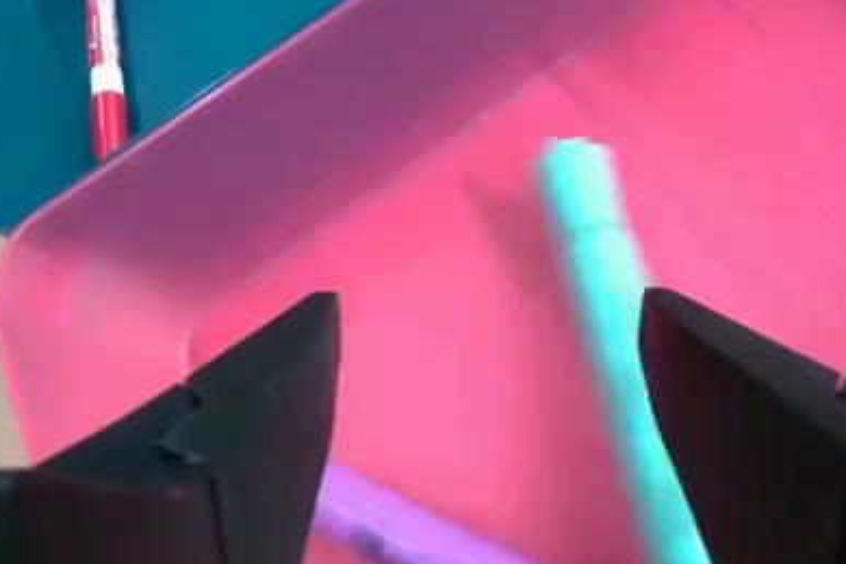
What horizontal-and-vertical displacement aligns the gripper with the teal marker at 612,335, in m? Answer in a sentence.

To face the teal marker at 612,335 head-on, the hand should translate 0.036 metres to the right and 0.042 metres down.

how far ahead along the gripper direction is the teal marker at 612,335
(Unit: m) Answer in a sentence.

Measured along the approach axis, the fingertips are short of the teal marker at 612,335 by 0.062 metres.

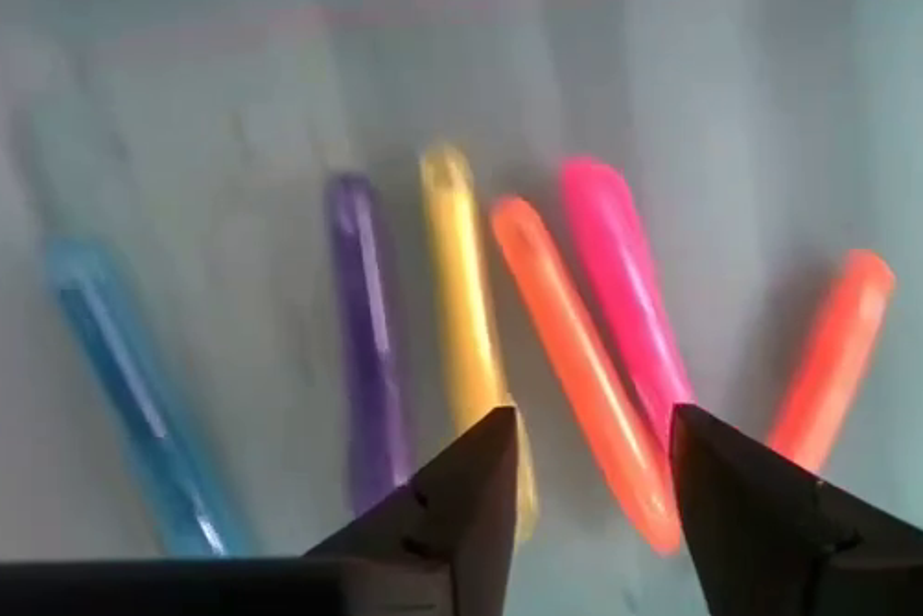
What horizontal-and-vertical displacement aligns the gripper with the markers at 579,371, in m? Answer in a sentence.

To face the markers at 579,371 head-on, the hand should translate 0.003 metres to the left and 0.001 metres up.

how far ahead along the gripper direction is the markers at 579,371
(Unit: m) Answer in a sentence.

Measured along the approach axis, the fingertips are short of the markers at 579,371 by 0.021 metres.

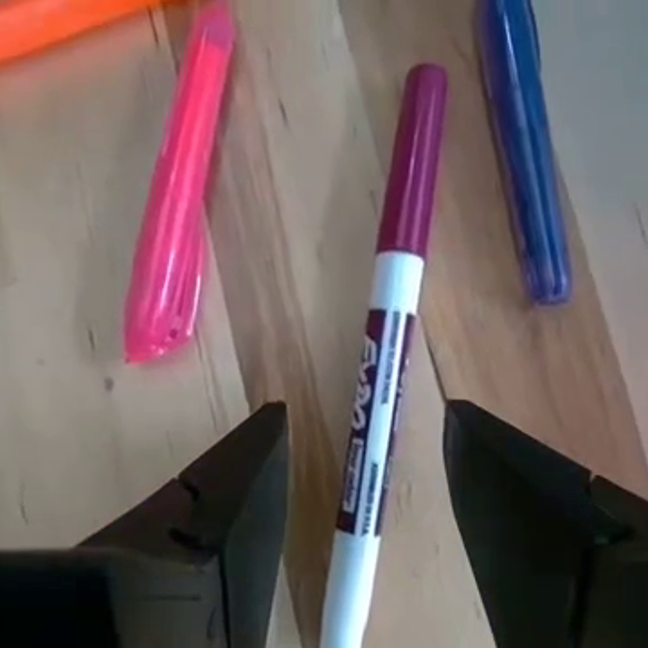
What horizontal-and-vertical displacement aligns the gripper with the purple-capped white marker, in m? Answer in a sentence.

To face the purple-capped white marker head-on, the hand should translate 0.004 metres to the right and 0.010 metres up.

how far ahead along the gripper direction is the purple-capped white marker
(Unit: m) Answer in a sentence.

Measured along the approach axis, the fingertips are short of the purple-capped white marker by 0.026 metres.

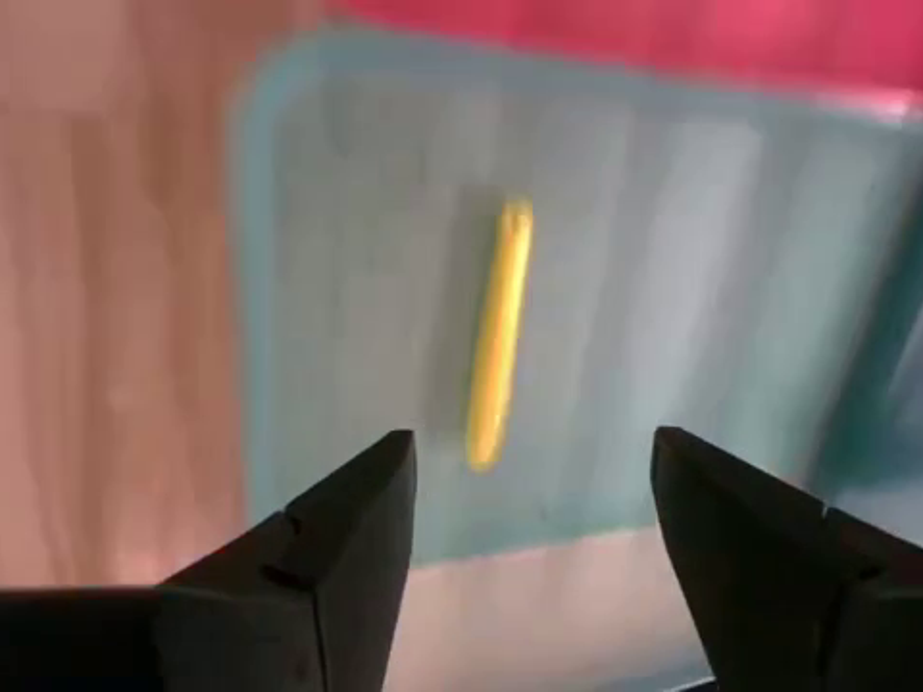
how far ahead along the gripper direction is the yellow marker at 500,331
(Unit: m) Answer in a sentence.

Measured along the approach axis, the fingertips are short of the yellow marker at 500,331 by 0.090 metres.

